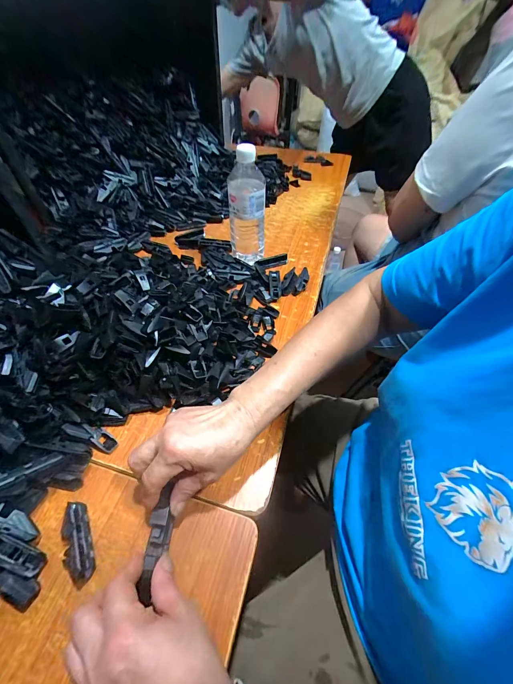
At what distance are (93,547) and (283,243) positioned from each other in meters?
0.63

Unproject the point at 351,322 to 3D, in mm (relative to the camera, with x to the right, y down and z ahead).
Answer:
(109, -23, 329)

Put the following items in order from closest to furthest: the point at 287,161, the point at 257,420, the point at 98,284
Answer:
the point at 257,420, the point at 98,284, the point at 287,161

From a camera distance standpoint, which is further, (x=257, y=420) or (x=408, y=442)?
(x=257, y=420)

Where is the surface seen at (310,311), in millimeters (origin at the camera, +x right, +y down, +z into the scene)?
(97, -55, 521)

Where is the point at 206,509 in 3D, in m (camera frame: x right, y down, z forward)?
(-0.055, 0.184, 0.315)

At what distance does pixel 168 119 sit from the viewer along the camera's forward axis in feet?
2.73

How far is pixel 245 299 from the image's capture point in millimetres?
519

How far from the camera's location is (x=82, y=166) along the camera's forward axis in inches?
26.57

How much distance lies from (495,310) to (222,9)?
3.699 feet

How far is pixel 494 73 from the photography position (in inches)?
15.20

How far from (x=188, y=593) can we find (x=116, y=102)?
3.285 ft

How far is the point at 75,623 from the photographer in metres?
0.23

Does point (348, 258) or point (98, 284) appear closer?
point (98, 284)

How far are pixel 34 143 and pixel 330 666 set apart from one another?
1.00 m

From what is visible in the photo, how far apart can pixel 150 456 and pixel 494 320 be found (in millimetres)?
314

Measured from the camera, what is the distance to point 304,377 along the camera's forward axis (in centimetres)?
31.2

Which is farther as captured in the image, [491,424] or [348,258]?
[348,258]

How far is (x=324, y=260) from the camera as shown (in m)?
0.63

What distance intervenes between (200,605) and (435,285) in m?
0.37

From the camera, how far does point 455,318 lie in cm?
23.1

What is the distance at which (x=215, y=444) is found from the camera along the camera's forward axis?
0.27m

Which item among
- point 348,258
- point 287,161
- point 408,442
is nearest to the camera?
point 408,442
